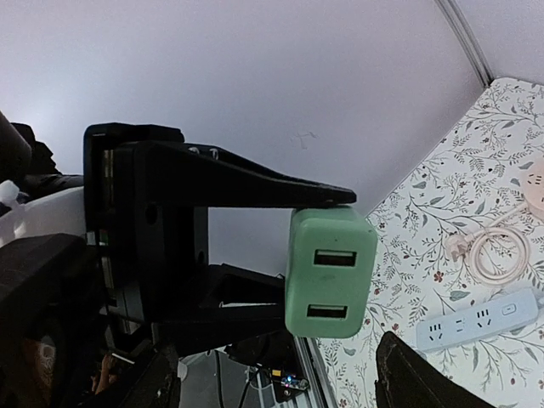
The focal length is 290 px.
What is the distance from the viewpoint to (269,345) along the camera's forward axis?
491 millimetres

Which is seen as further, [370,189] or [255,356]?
[370,189]

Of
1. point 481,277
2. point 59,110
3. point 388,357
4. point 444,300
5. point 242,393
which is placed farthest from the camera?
point 242,393

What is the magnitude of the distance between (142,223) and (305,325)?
0.216 feet

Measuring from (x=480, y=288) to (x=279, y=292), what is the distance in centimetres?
36.3

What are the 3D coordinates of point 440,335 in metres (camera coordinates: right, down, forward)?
(0.223, 0.177, 0.315)

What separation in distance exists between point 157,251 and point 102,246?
0.88 inches

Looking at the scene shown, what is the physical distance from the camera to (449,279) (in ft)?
1.245

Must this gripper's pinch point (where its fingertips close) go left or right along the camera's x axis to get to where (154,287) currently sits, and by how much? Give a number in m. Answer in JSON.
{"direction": "left", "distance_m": 0.048}

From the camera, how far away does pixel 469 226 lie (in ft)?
1.312

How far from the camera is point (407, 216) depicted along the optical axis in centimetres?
51.8

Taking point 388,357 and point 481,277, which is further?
point 481,277

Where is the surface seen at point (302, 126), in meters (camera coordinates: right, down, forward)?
(0.056, -0.149, 0.553)

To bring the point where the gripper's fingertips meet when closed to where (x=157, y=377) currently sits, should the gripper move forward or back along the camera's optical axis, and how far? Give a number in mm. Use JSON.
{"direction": "back", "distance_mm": 19}

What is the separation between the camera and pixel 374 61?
20.14 inches

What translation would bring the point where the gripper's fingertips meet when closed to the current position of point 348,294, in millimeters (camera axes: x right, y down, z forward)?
(22, -24, -9)

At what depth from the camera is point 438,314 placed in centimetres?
36.0

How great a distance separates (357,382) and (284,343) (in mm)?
171

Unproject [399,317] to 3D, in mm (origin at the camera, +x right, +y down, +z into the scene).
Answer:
(201, 183, 407)

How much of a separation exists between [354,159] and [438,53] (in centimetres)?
32.1

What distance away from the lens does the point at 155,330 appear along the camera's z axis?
9.9cm

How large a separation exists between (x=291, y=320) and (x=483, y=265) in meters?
0.403

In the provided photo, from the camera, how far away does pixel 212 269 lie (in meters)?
0.152

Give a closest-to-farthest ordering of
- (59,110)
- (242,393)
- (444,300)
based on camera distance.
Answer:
1. (444,300)
2. (59,110)
3. (242,393)

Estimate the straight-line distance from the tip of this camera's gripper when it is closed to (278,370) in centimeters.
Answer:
47.1

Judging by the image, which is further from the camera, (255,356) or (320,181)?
(320,181)

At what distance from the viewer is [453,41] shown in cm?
50.5
